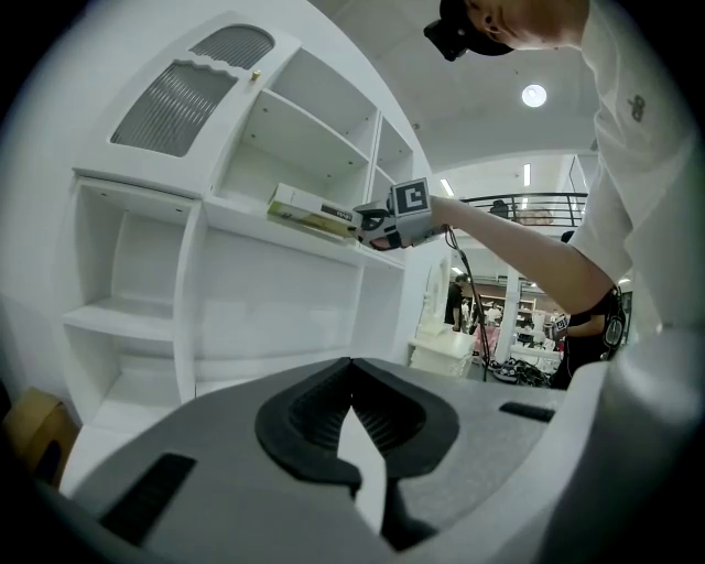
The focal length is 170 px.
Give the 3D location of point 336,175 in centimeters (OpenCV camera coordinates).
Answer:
(-6.1, -41.1, 58.9)

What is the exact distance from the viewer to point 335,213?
29.1 centimetres

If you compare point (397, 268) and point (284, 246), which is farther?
point (397, 268)

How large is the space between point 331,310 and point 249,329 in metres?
0.350

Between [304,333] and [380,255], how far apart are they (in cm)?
43.4

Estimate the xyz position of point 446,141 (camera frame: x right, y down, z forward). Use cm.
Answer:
(241.5, -354.9, 317.2)

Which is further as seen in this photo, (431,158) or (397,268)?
(431,158)

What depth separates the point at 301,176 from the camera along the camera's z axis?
1.870 feet

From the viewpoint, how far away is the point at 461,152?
122.29 inches

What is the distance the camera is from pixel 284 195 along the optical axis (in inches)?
9.40

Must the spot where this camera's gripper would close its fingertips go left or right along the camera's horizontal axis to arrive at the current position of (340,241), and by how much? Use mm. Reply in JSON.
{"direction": "left", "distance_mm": 38}

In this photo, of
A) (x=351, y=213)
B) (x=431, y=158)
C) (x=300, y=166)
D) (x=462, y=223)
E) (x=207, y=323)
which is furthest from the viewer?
(x=431, y=158)

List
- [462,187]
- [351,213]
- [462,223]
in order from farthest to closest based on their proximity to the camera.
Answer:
[462,187]
[351,213]
[462,223]

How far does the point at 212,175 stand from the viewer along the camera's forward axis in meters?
0.223

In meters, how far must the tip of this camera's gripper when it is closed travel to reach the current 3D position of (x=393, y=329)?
0.619

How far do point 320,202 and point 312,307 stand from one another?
48.7cm

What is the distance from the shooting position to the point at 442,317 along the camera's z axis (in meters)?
1.782

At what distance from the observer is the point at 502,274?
4.539m

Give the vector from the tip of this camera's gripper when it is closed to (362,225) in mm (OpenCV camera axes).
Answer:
(14, -164, 213)

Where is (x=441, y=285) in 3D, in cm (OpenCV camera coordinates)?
(101.9, 6.4, 176.9)

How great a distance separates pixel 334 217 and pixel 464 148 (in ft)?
16.550

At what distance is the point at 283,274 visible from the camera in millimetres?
580

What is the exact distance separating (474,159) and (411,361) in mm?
4760

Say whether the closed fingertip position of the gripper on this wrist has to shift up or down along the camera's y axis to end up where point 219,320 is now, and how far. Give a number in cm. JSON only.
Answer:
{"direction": "down", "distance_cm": 7.3}

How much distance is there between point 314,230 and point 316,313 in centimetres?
40.3

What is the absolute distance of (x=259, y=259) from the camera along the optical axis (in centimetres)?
51.5

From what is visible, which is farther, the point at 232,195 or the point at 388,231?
the point at 232,195
